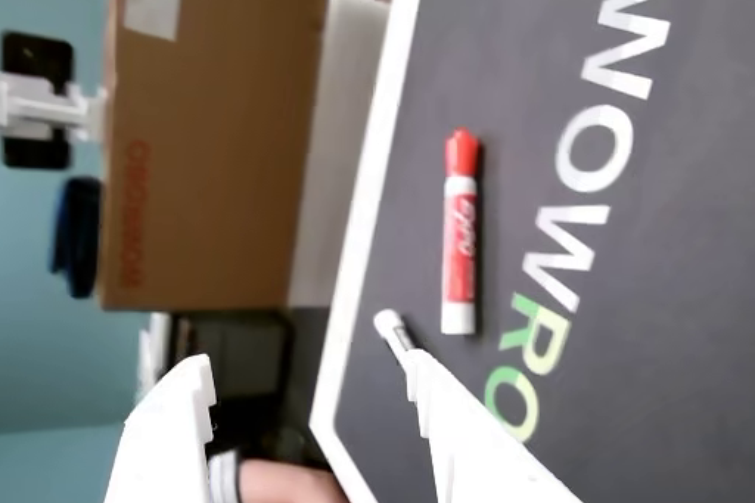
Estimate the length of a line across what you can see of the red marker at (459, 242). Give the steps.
True size ≈ 12.3 cm
Opposite edges: (457, 334), (462, 129)
Size in pixels = √((462 - 457)² + (334 - 129)²) = 205 px
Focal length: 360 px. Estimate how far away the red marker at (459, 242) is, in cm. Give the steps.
Distance from the camera = focal length × true size / size in pixels = 360 × 12.3 / 205 = 21.6 cm
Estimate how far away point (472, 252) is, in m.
0.218
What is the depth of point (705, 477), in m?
0.128
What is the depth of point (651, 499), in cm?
14.2
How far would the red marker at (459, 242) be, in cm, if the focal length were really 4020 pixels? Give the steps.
Distance from the camera = focal length × true size / size in pixels = 4020 × 12.3 / 205 = 241.2 cm
